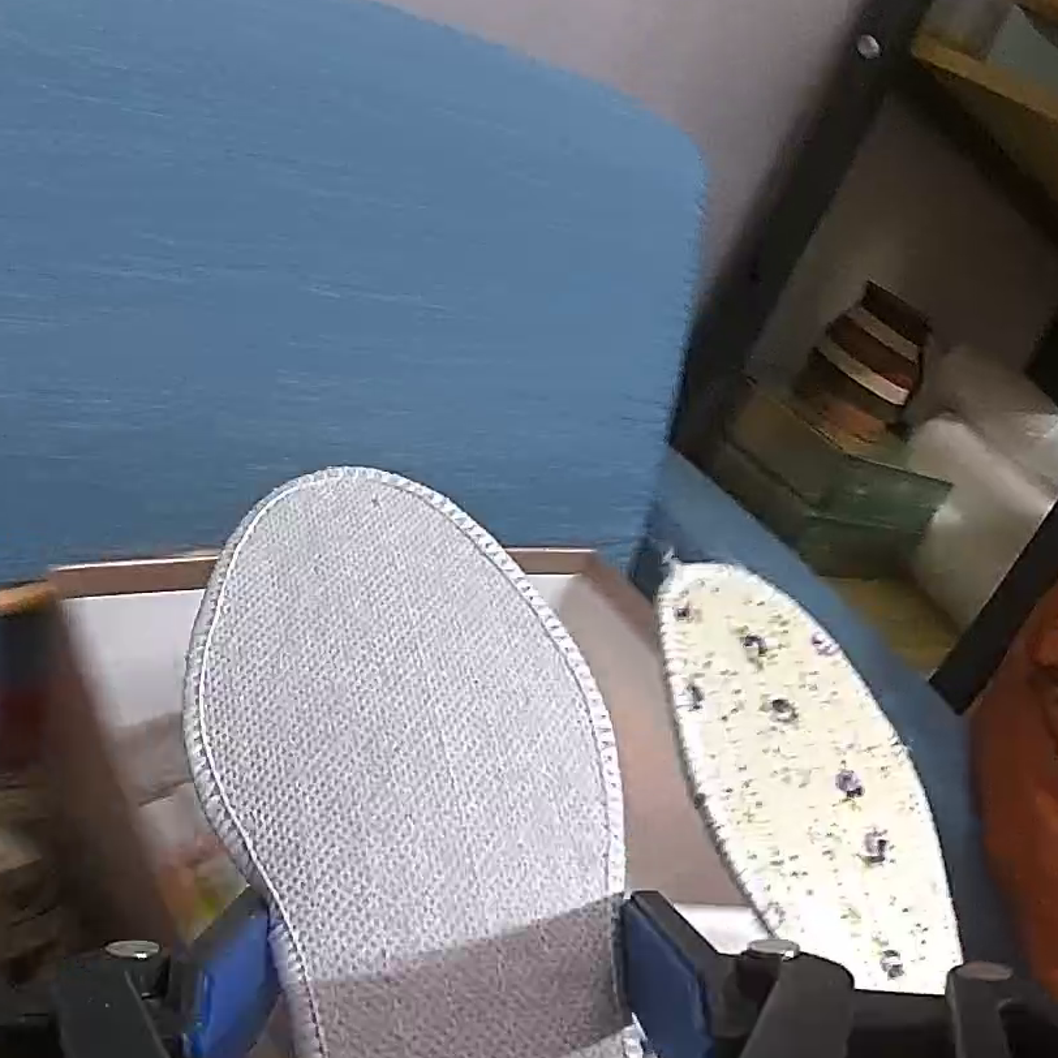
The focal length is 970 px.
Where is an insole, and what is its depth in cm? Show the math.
Pixel: (396, 730)
Opposite edges: (243, 871), (622, 822)
Size in the image = sqrt((622 - 243)^2 + (871 - 822)^2) = 382 px
Actual size: about 6.2 cm
Depth = focal length * actual size / size in the image = 970 * 6.2 / 382 = 15.7 cm
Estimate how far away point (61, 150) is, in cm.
28.3
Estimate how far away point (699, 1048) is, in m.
0.10
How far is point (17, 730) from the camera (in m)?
0.36
